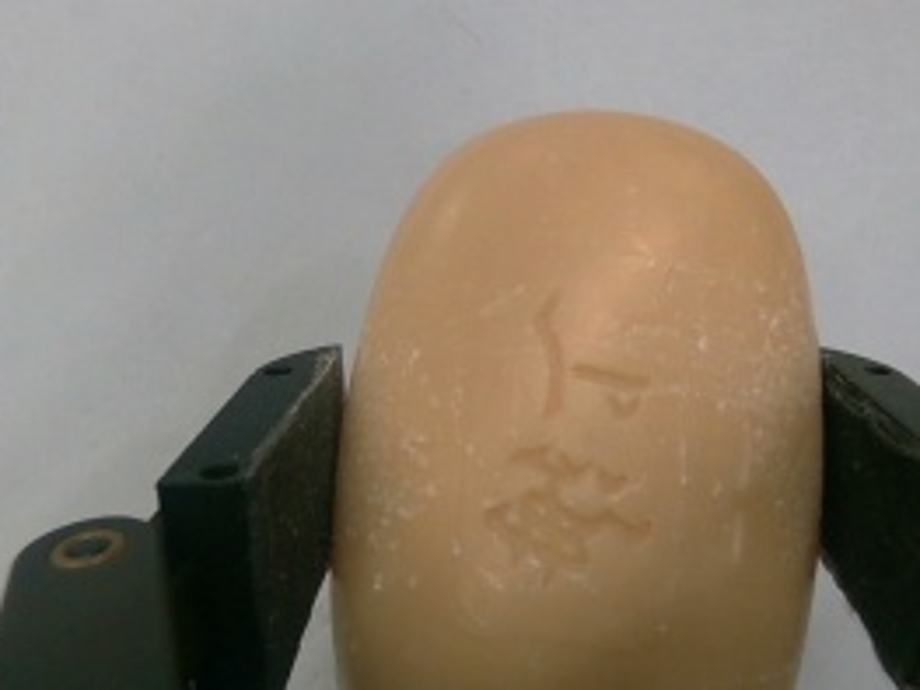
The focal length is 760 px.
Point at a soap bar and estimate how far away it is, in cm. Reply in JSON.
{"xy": [578, 485], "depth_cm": 7.8}
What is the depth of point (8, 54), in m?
0.17
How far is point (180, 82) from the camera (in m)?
0.16
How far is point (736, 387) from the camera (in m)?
0.08
